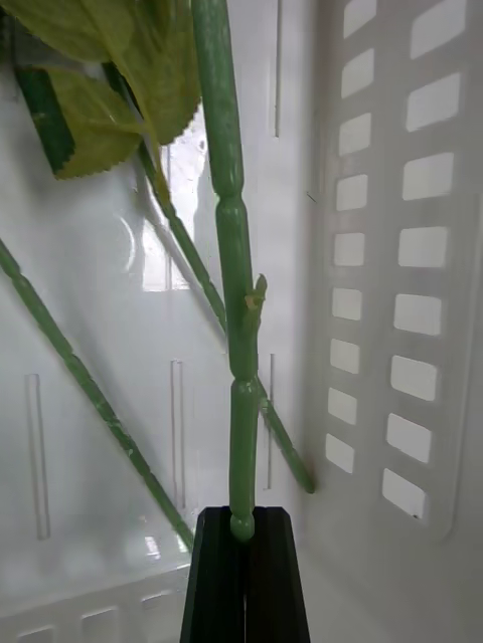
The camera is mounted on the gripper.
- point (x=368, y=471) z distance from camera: 176 mm.
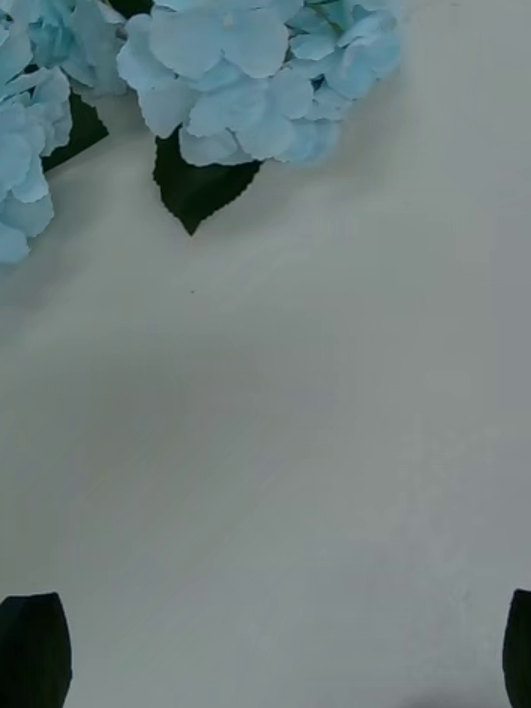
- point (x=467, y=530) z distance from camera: 312 mm.
